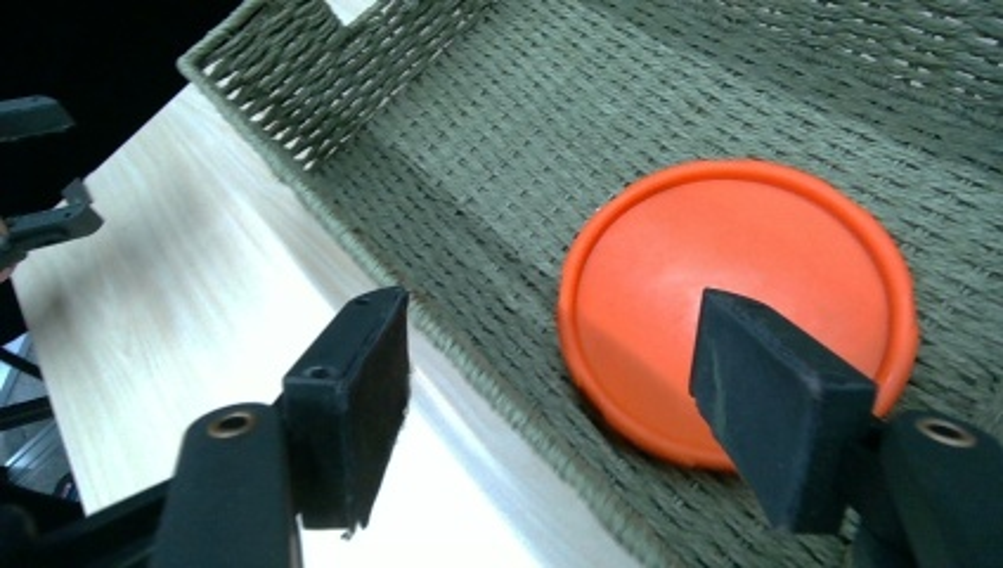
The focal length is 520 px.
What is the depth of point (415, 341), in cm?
30.2
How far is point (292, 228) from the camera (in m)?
0.374
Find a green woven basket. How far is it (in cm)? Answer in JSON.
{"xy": [455, 119], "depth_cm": 35.6}
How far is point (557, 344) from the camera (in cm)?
27.0
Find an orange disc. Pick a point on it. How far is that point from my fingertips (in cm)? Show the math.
Where the fingertips would meet: at (541, 313), depth ≈ 11.2 cm
Orange disc: at (743, 228), depth ≈ 24.4 cm
Forward = object depth - fingertip depth = 24.4 - 11.2 = 13.2 cm
Right of the fingertips ≈ 10.7 cm
Down from the fingertips ≈ -3.3 cm
Total distance = sqrt(forward^2 + right^2 + down^2) = sqrt(13.2^2 + 10.7^2 + (-3.3)^2) = 17.3 cm
